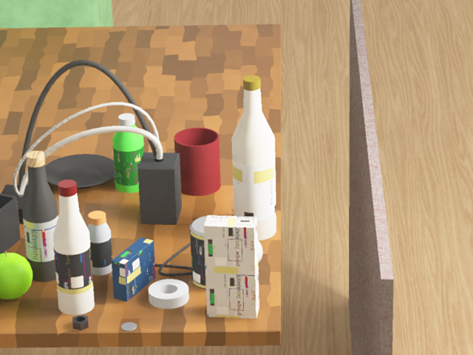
**Question:** Tell me the distance from the camera to the box near (133,269). No need to be exact. Tell me briefly.
**Answer:** Looks like 2.9 m.

**Question:** Give me the range from the camera to point (47,52). No need to be exact. Tell me briefly.
**Answer:** Close to 3.9 m.

**Question:** Hey, which is nearer the camera, point (283,179) or the bottle near (72,254)? Tell me briefly.
**Answer:** The bottle near (72,254).

**Question:** What's the z-distance of point (126,281) from the camera? No need to be exact. Answer in a sentence.
**Answer:** I'd say 2.9 m.

**Question:** At what distance from the camera does the nut near (80,322) appear? No need to be exact. Answer in a sentence.
**Answer:** Its depth is about 2.8 m.

